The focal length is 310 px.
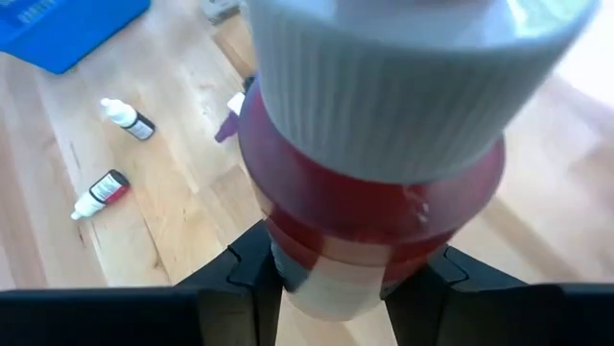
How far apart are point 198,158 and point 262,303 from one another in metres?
0.21

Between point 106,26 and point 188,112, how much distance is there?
144mm

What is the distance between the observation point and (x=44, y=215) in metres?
0.27

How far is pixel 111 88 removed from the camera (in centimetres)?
30.8

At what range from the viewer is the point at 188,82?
29.1cm

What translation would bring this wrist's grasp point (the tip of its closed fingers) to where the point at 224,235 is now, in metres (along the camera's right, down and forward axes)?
(-0.070, 0.029, 0.123)

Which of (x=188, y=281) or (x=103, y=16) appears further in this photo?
(x=103, y=16)

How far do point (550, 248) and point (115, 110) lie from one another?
0.32 m

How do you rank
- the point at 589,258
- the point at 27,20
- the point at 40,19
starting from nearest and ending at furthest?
the point at 589,258, the point at 40,19, the point at 27,20

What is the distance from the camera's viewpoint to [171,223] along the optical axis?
0.24 m

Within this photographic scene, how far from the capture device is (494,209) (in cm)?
20.3

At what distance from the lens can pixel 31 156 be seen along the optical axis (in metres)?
0.30

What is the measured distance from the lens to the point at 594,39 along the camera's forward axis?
0.23 m

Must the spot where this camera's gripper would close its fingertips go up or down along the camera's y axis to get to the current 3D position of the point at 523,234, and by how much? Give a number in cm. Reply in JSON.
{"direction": "down", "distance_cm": 2.0}

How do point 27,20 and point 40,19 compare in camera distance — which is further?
point 27,20

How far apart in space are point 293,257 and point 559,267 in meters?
0.20

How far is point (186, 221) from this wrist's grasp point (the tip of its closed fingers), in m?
0.17

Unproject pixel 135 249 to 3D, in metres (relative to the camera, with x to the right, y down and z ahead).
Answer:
(-0.132, 0.060, 0.242)

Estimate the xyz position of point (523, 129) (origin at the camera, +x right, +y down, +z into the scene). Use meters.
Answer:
(0.152, -0.030, 0.217)

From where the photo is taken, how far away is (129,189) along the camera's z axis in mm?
263

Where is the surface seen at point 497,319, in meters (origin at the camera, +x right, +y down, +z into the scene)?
(0.029, 0.022, 0.047)

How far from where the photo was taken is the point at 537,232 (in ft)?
0.63

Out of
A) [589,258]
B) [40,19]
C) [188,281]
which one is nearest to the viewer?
[188,281]

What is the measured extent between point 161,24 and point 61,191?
0.19 meters

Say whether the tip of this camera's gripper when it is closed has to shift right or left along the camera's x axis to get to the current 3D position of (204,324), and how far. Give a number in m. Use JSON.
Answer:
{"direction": "left", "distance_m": 0.023}

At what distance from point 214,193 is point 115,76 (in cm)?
17.8
